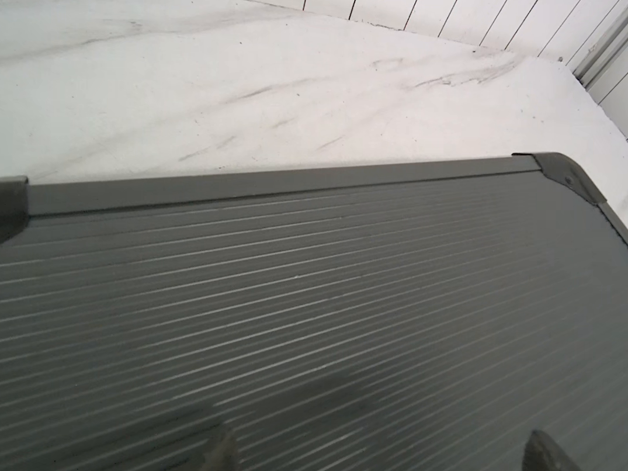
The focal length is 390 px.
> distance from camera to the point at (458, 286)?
I'd estimate 20.4 cm.
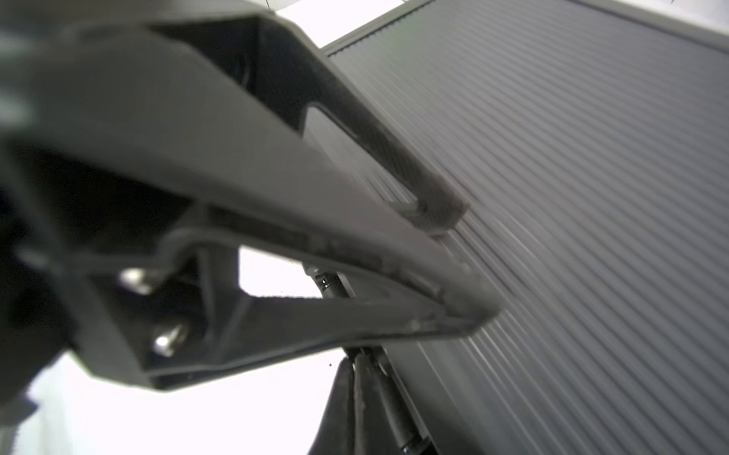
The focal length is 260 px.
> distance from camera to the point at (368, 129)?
I'd estimate 8.0 cm.
